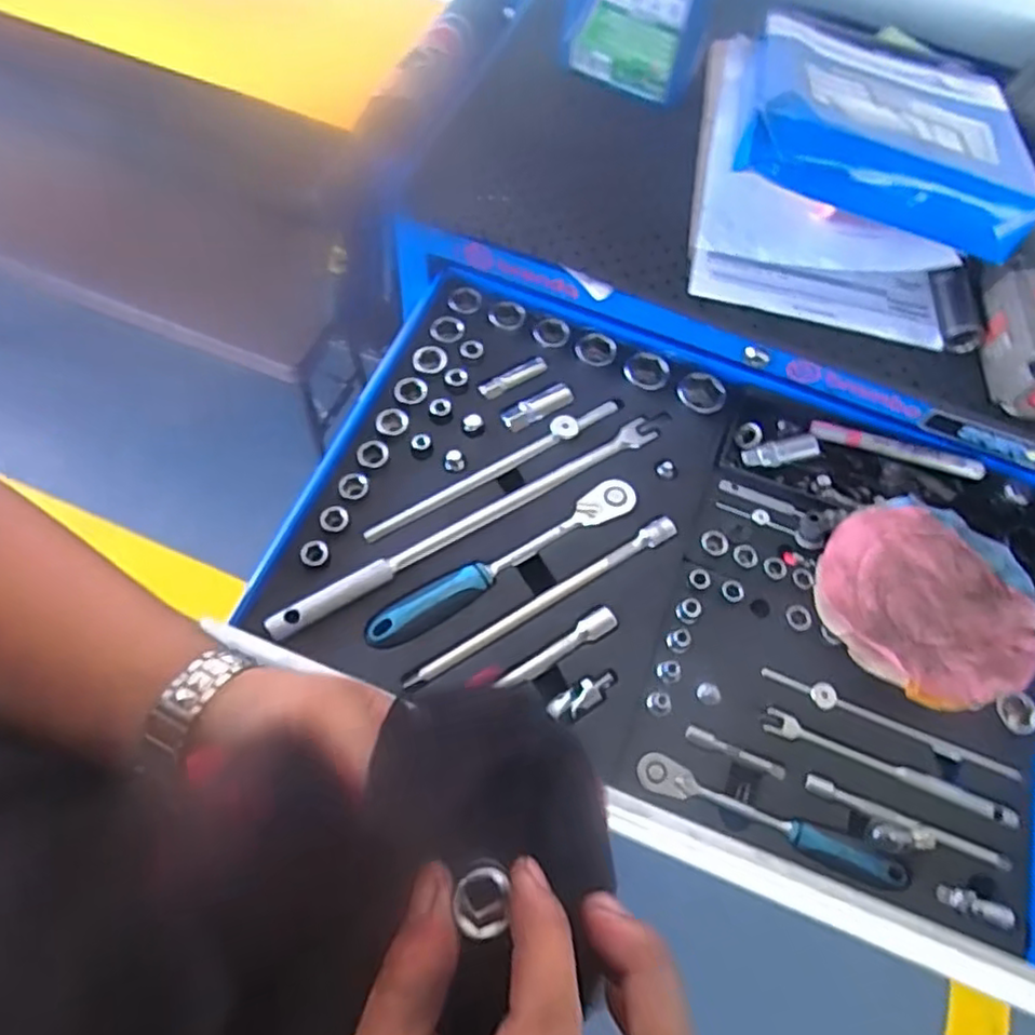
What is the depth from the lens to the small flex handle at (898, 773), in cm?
52.5
